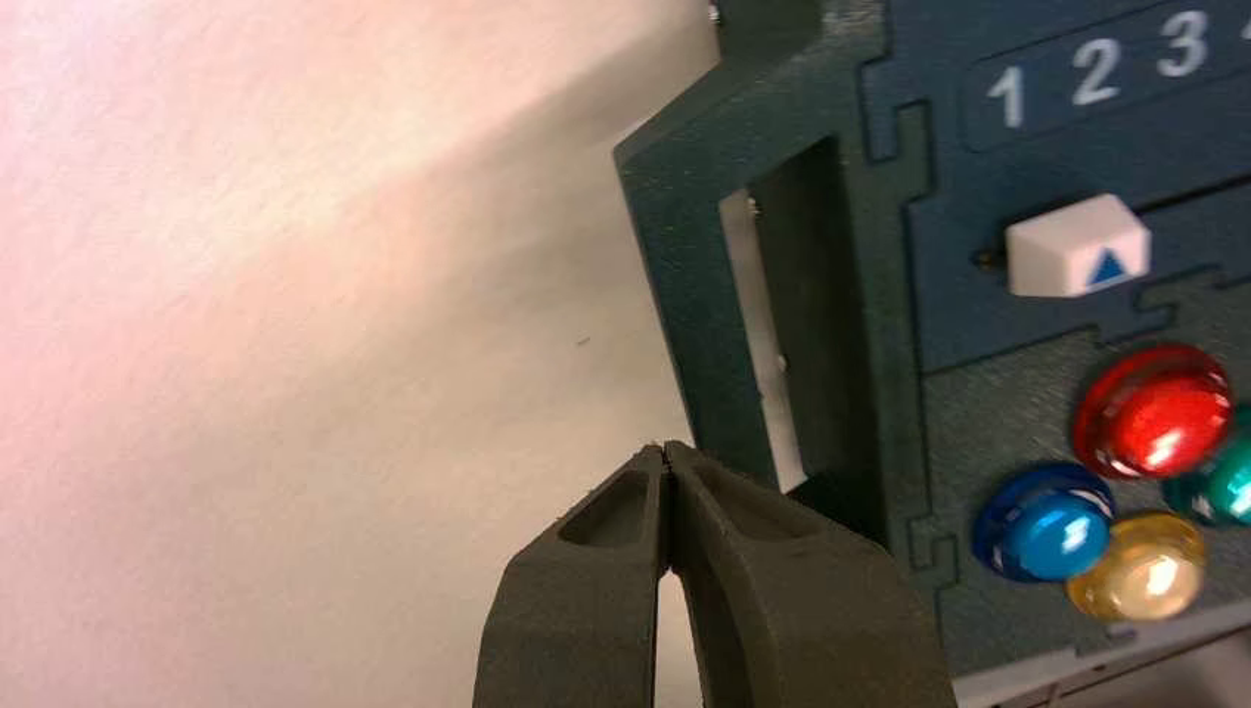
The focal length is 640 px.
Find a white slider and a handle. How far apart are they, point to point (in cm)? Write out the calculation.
White slider: pixel (1082, 245), depth ≈ 11.2 cm
Handle: pixel (723, 295), depth ≈ 13.0 cm
Offset across the image ≈ 6.1 cm
Depth offset = 13.0 − 11.2 = 1.8 cm
Distance = √(offset across the image² + depth offset²) = √(6.1² + 1.8²) = 6.4 cm
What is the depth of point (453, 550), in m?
0.252
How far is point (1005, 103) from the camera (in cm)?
11.1
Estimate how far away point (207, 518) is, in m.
0.233
